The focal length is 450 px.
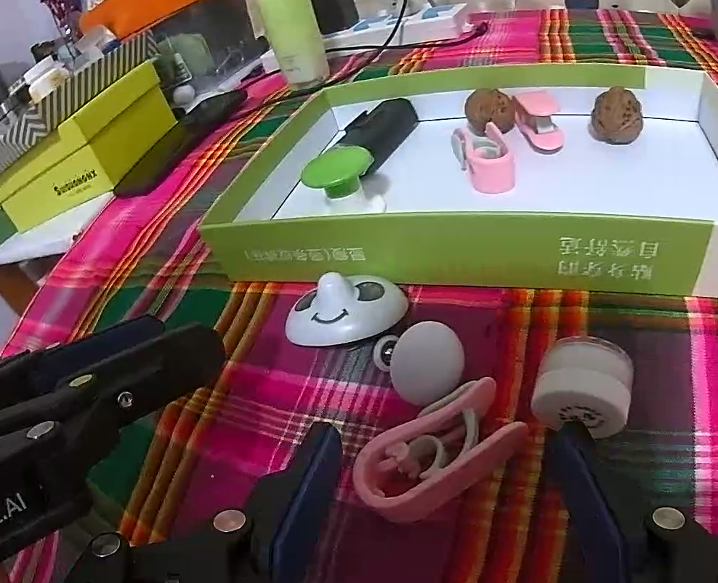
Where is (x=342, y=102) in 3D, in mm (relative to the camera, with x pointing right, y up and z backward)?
(-15, 126, -280)

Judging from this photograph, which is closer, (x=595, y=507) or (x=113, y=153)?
(x=595, y=507)

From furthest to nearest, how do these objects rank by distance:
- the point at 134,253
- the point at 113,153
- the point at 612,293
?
the point at 113,153, the point at 134,253, the point at 612,293

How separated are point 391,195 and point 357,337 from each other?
100mm

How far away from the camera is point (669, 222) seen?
0.11m

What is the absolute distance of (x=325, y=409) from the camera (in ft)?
0.49

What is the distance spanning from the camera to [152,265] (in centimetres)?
26.6

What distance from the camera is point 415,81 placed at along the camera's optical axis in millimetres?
252

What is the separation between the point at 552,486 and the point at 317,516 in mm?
64

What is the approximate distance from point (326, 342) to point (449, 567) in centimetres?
8.0

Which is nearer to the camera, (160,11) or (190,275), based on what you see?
(190,275)

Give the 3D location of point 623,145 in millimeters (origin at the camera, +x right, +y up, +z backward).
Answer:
(135, 80, -197)

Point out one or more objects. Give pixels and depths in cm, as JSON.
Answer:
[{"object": "pink clip", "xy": [433, 465], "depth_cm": 11.0}, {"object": "white roller", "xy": [582, 388], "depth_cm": 9.8}, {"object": "grey knob", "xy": [427, 361], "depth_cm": 12.7}, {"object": "green tray", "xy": [462, 258], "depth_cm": 15.4}]

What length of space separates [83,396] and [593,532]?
118 millimetres

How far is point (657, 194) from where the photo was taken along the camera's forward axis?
0.17m

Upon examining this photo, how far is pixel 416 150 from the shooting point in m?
0.25

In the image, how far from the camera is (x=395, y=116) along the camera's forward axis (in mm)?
250

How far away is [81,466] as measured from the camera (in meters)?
0.07
